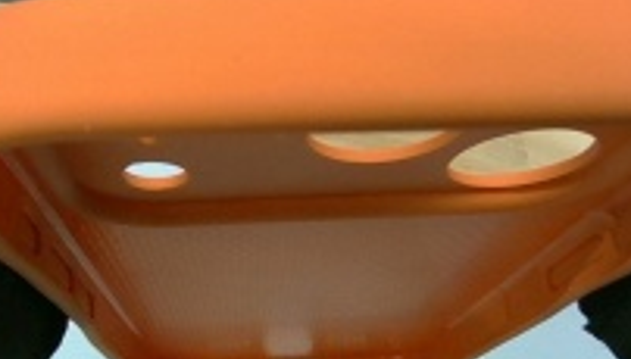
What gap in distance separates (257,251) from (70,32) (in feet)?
0.142

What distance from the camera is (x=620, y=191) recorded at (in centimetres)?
7.4

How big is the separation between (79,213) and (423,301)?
2.61 inches

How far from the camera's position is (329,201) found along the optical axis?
0.073m

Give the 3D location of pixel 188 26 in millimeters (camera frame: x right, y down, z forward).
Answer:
(-9, -10, 45)

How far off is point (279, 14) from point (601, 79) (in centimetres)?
2.2

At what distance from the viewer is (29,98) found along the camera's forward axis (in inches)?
1.68

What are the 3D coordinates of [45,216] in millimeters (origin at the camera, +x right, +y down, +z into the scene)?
(-27, 4, 65)

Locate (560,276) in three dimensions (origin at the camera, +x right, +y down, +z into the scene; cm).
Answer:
(3.1, 1.2, 9.0)

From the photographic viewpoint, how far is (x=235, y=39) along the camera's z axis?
0.045m

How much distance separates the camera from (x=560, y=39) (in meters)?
0.047

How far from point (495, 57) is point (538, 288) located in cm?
5.8

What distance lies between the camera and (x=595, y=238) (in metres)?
0.082

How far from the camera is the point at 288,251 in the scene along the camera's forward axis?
8.3 cm

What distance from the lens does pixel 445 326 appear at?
0.471ft

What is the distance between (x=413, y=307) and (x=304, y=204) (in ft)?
0.178

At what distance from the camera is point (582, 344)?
0.325m

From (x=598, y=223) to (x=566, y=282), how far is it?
1.2 cm
